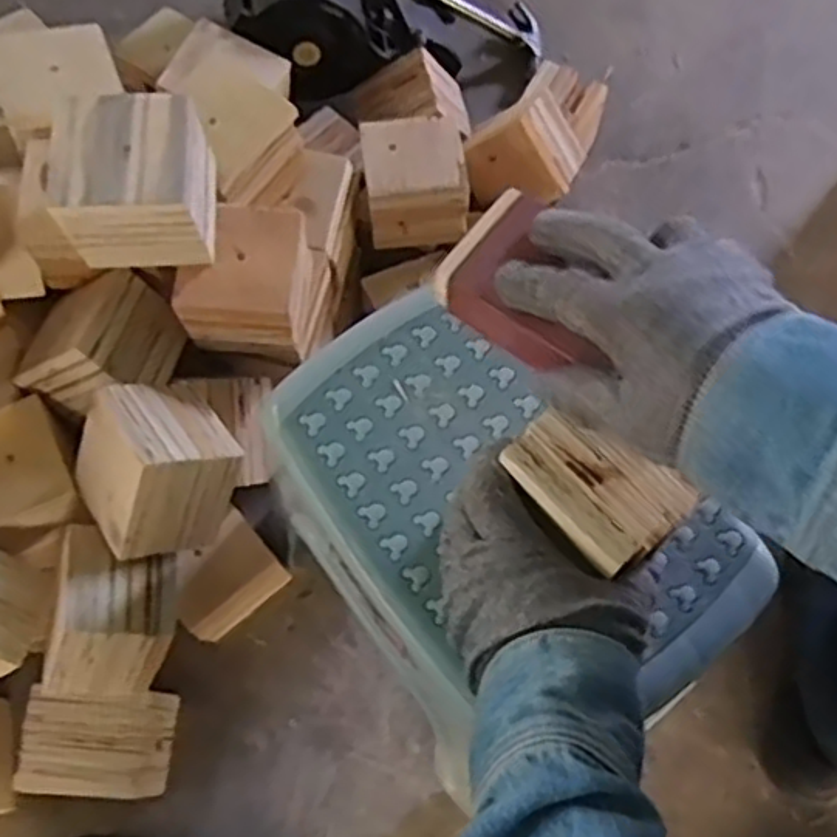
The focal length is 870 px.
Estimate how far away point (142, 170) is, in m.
0.602
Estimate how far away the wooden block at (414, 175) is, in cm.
84.0
